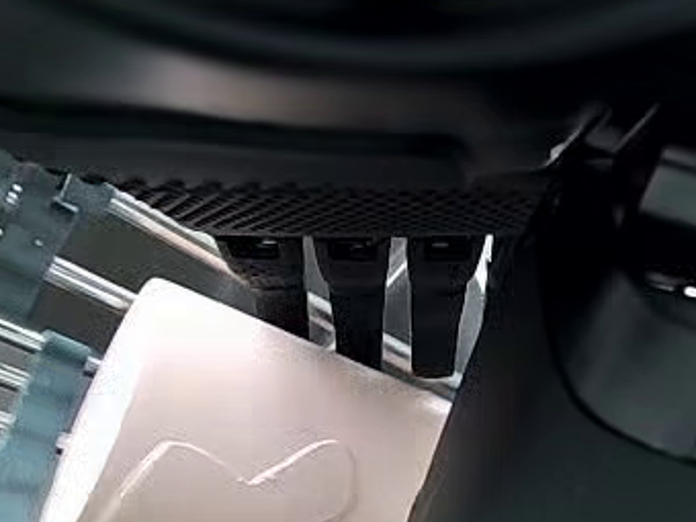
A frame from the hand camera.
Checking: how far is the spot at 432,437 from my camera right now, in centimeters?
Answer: 12.0 cm.
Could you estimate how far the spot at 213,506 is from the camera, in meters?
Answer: 0.107 m.
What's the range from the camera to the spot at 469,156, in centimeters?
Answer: 6.3 cm.
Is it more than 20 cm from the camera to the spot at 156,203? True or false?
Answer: False.
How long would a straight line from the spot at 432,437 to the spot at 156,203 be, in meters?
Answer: 0.067 m.
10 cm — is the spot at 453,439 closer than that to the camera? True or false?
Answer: True.
